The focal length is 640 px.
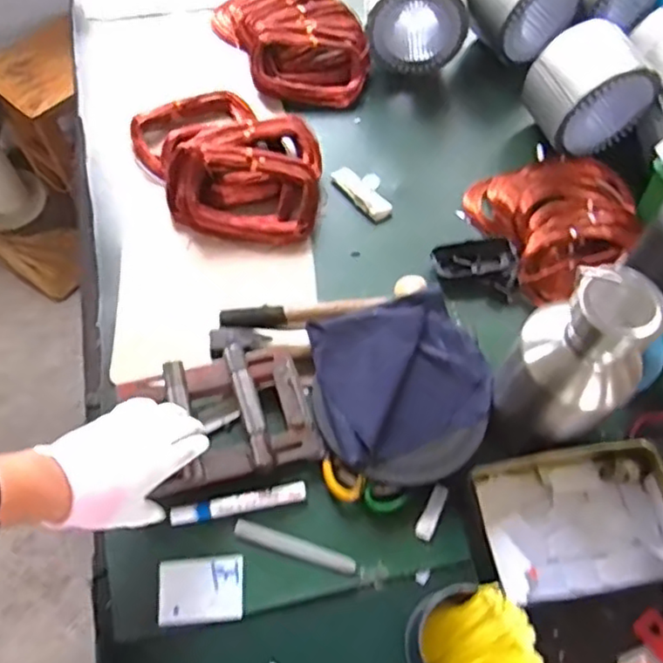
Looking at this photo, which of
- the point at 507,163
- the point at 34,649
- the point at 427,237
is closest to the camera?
the point at 427,237

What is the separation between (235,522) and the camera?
671 millimetres

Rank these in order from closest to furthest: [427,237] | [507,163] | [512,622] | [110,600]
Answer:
1. [512,622]
2. [110,600]
3. [427,237]
4. [507,163]

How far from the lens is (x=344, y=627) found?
0.633 meters

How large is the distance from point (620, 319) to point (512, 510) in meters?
0.241

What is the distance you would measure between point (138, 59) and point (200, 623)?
85.8 cm

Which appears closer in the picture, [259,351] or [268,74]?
[259,351]

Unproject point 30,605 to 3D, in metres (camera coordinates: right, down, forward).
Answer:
(-0.624, 0.570, 1.313)

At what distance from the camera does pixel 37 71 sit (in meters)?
1.464

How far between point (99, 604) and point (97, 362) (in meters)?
0.275

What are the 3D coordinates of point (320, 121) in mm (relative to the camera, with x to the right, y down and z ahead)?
(-17, -333, 1023)

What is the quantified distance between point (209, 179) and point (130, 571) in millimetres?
513

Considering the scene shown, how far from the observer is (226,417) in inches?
28.77

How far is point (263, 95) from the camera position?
1022 millimetres

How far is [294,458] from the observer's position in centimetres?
69.1

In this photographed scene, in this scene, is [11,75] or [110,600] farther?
[11,75]

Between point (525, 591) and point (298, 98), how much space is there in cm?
77.5

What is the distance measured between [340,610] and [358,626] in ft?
0.078

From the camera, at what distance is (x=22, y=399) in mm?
1544

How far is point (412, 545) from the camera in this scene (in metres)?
0.672

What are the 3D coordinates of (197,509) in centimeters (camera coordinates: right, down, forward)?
(-14.2, 18.9, 67.0)

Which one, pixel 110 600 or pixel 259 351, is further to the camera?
pixel 259 351

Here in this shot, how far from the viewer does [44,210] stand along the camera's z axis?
1.830m
